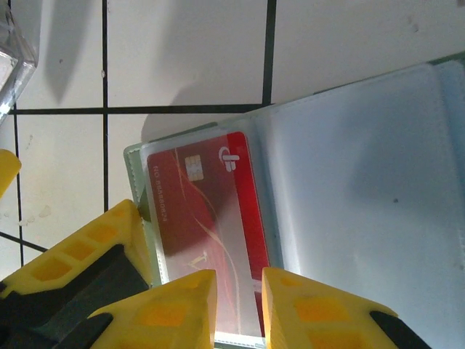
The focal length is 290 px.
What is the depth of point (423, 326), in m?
0.096
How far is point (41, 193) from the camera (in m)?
0.206
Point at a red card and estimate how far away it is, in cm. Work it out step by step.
Pixel: (204, 192)
Edge pixels: (194, 142), (230, 332)
Apparent span = sqrt((230 - 194)^2 + (332 - 142)^2) = 193 px
True span ≈ 8.7 cm
Depth = focal length * true span / apparent span = 290 * 8.7 / 193 = 13.1 cm
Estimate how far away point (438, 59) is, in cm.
9.1
